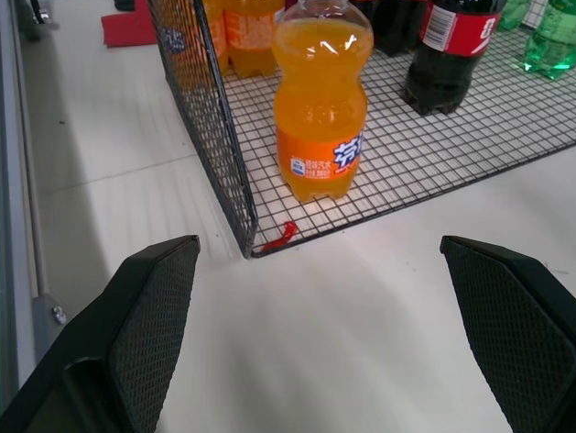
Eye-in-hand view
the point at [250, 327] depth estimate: 22 cm.
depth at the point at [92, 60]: 41 cm.
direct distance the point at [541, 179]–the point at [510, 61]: 21 cm.
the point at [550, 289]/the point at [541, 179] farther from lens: The point at [541, 179].
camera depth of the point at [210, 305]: 23 cm.
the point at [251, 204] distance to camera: 18 cm.
